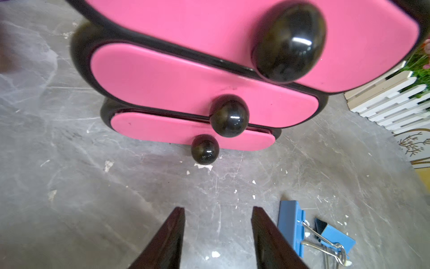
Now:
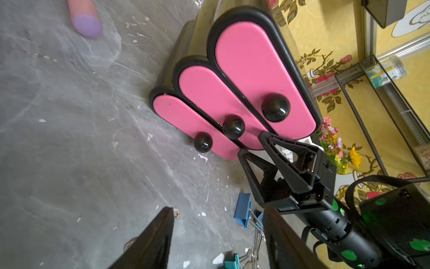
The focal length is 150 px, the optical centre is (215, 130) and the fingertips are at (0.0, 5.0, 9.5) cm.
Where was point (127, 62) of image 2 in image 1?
[67, 81]
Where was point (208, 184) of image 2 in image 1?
[217, 204]
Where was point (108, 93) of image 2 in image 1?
[40, 130]
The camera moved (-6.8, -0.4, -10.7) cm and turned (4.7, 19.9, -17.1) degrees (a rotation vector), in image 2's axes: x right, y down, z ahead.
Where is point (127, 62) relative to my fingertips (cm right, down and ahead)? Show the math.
Same point in image 1: (67, 81)
Lens distortion: small
Corrected for the turn = (67, 81) rotated by (-4.7, -19.9, 17.1) degrees = (-44, -2)
Shift in x = -44 - 127 = -171 px
Pixels from centre = -44 - 215 = -259 px
Depth = (focal length * move right - pixels from centre * move ahead) / shift = (150 * (-6.8) - (-259) * (-10.7)) / (-171) = (-1020 - 2771.3) / (-171) = -3791.3 / (-171) = 22.2 cm
Right of the camera ~ -13.1 cm
Down from the camera ~ -9.4 cm
Offset = (right, down, depth) - fingertips = (-13.1, -9.4, 22.2) - (0.0, 5.0, 9.5) = (-13.1, -14.4, 12.7) cm
Between the fingers? no
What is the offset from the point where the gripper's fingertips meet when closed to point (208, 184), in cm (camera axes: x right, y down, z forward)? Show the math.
Same point in image 1: (217, 204)
Lens distortion: small
Corrected for the turn = (217, 204) rotated by (-4.7, -19.9, 17.1) degrees = (135, 216)
Shift in x = 135 - 208 = -73 px
Pixels from centre = 135 - 215 = -80 px
Depth = (focal length * move right - pixels from centre * move ahead) / shift = (150 * (-6.8) - (-80) * (-10.7)) / (-73) = (-1020 - 856) / (-73) = -1876 / (-73) = 25.7 cm
Right of the camera ~ -1.3 cm
Down from the camera ~ 8.7 cm
Offset = (right, down, depth) - fingertips = (-1.3, 8.7, 25.7) - (0.0, 5.0, 9.5) = (-1.3, 3.7, 16.2) cm
Between the fingers? no
